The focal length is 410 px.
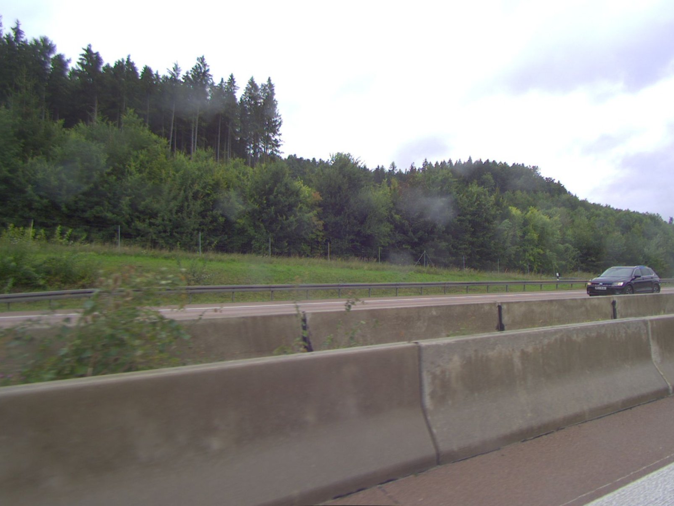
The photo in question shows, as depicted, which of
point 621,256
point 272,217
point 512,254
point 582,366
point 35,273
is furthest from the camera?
point 621,256

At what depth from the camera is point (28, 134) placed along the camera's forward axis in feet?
107

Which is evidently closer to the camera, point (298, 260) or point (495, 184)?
point (298, 260)

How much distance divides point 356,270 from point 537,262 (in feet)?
115

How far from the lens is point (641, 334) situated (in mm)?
4850

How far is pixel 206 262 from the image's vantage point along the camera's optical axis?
27241mm

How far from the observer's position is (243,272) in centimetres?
2687

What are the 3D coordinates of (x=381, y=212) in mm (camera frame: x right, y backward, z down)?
(4409, -40690, -3829)

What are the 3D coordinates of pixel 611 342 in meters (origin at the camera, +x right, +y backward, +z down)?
(3.05, -4.50, 0.96)

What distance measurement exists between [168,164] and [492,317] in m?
32.7

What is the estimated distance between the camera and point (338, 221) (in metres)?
39.0

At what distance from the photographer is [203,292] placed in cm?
2358

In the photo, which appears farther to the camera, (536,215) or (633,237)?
(633,237)

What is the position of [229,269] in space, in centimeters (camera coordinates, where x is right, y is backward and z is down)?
(-690, -2691, 100)

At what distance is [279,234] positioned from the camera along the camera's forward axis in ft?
121

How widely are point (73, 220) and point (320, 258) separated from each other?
58.9 ft

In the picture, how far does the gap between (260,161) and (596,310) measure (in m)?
32.5

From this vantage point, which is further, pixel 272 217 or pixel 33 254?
pixel 272 217

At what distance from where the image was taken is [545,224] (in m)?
54.6

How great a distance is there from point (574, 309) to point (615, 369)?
12.4 feet

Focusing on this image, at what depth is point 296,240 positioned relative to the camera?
1472 inches

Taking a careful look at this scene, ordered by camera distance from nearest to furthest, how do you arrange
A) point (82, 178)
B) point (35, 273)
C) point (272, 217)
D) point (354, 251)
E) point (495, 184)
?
point (35, 273), point (82, 178), point (272, 217), point (354, 251), point (495, 184)

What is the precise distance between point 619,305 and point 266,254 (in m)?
27.0
